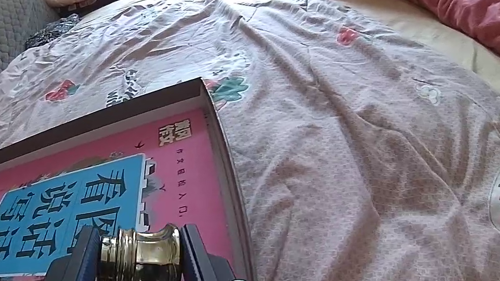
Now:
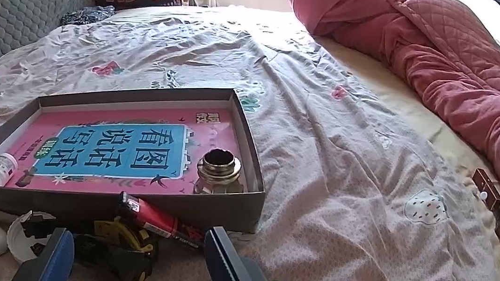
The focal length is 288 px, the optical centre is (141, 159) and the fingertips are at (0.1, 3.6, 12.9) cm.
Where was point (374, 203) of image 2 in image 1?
[453, 227]
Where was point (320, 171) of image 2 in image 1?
[361, 187]
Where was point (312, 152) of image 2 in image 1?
[340, 148]
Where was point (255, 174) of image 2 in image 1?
[238, 241]
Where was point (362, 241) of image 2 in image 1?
out of view
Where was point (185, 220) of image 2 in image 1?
out of view
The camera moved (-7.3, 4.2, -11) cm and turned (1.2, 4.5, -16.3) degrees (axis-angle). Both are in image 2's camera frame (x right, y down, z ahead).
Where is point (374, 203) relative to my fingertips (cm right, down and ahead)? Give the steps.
Same point in image 1: (453, 227)
Lens distortion: too large to triangulate
Depth by eye ≈ 20.0 cm
Right of the camera ≈ 21.7 cm
Down from the camera ≈ 4.1 cm
From the fingertips = (right, down, depth) - fingertips = (21.7, 4.1, 20.0) - (0.1, 3.6, 12.9) = (21.6, 0.5, 7.1) cm
Would the fingertips close on that exact spot? no
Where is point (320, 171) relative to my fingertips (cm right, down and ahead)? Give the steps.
Same point in image 1: (361, 187)
Lens distortion: too large to triangulate
Depth by eye ≈ 24.7 cm
Right of the camera ≈ 17.9 cm
Down from the camera ≈ 1.2 cm
From the fingertips = (right, down, depth) - fingertips = (17.9, 1.2, 24.7) - (0.1, 3.6, 12.9) = (17.8, -2.4, 11.8) cm
Would the fingertips close on that exact spot? no
